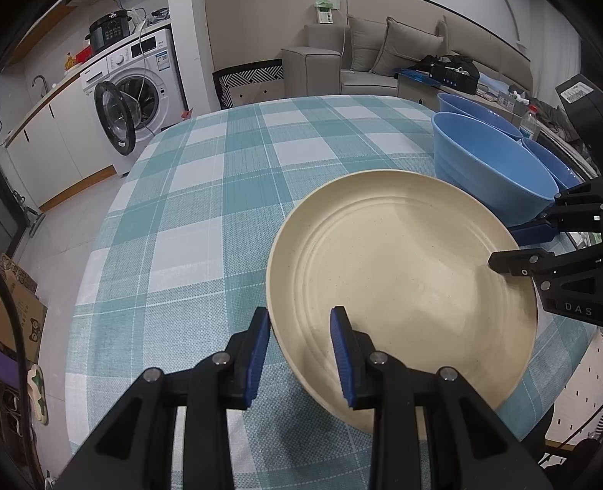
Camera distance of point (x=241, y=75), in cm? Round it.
Estimated at 141 centimeters.
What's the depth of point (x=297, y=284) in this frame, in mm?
It's about 154 millimeters away.
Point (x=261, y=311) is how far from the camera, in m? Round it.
Roughly 0.11 meters.
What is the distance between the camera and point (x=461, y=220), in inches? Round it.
The depth is 7 inches.
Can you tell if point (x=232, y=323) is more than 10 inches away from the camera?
no
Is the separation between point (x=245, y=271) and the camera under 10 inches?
yes
